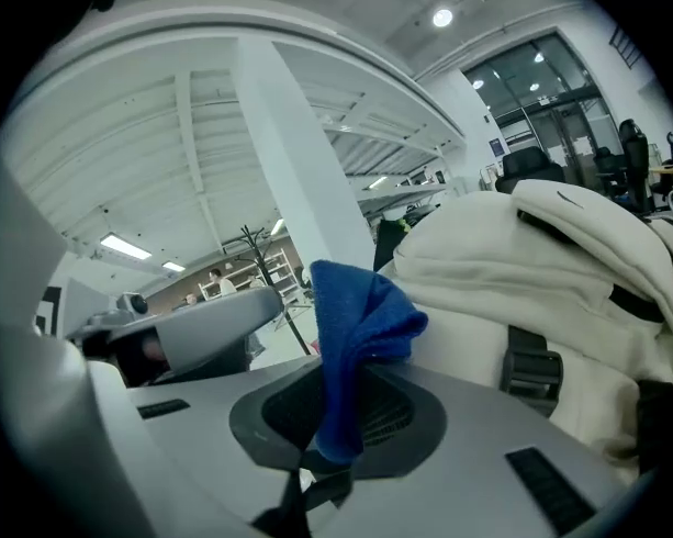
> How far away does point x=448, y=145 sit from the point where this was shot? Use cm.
Depth: 353.7cm.
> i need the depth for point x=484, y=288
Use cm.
That's 9.2cm.
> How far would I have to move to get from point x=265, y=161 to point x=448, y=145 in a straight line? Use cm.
Looks like 545.6cm.
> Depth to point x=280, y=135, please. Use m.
It's 0.480m away.
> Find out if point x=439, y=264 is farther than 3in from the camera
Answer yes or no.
Yes
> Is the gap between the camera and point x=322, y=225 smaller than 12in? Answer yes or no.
No
